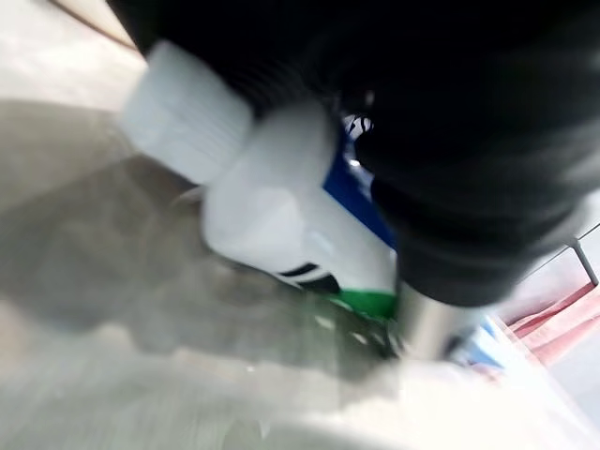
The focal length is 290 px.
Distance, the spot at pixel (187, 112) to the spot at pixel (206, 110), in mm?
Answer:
4 millimetres
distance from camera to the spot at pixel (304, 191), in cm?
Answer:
8.6 centimetres
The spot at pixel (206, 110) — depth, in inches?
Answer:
2.8 inches
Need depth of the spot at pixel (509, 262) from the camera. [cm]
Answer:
7.8 centimetres
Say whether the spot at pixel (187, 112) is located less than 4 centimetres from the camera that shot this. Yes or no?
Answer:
no
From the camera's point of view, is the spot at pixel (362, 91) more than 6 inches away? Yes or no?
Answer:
no
